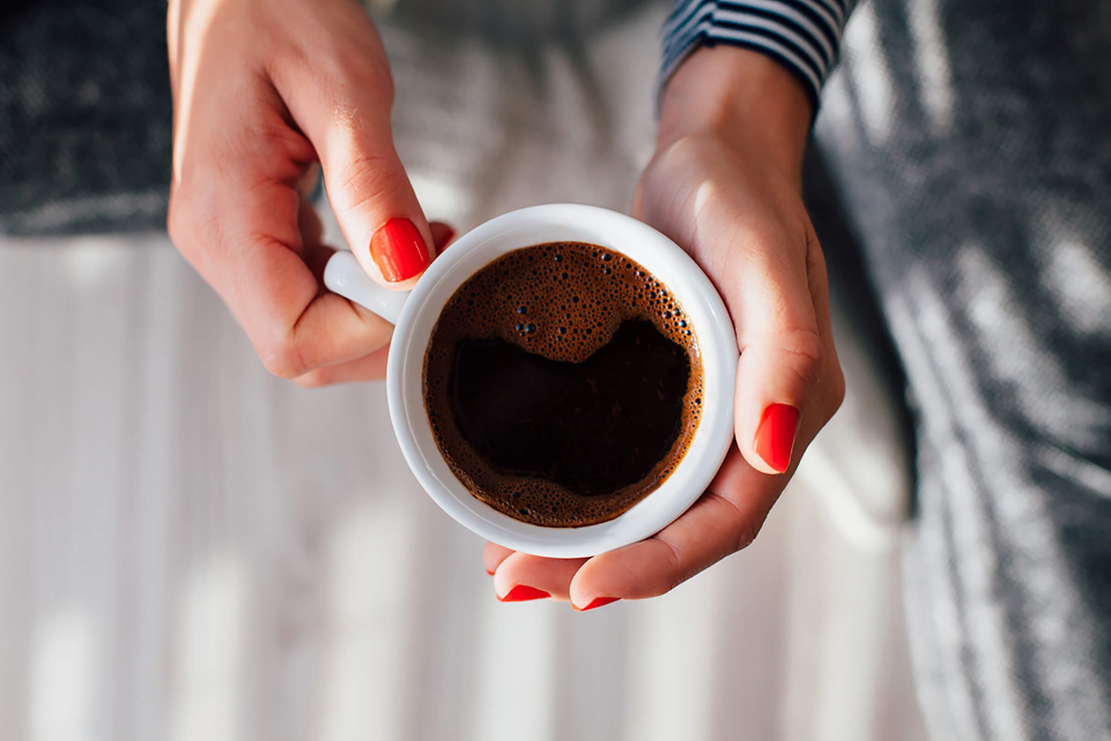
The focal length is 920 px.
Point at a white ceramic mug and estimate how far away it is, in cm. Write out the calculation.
Pixel: (471, 260)
Edges: (325, 270), (728, 443)
Apparent span = sqrt((728 - 325)^2 + (443 - 270)^2) = 439 px
Physical span ≈ 10.8 cm
Distance from the camera = focal length * physical span / apparent span = 920 * 10.8 / 439 = 22.6 cm
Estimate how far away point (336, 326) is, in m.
0.249
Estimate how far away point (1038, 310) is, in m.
0.315
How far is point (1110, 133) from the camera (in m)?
0.313
